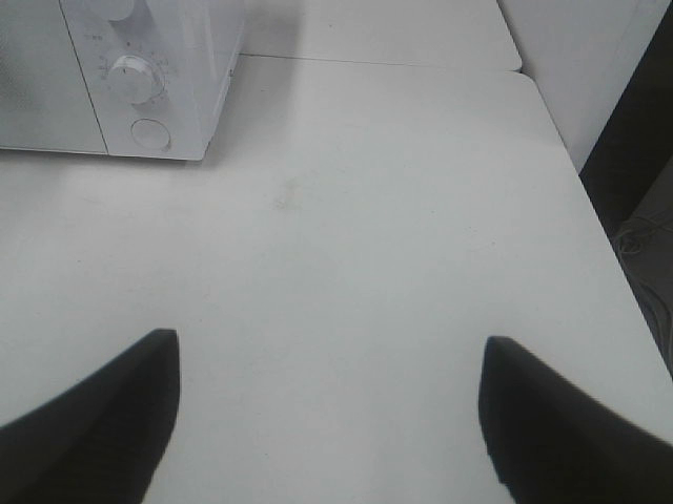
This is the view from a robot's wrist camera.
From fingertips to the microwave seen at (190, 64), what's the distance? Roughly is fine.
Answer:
398 mm
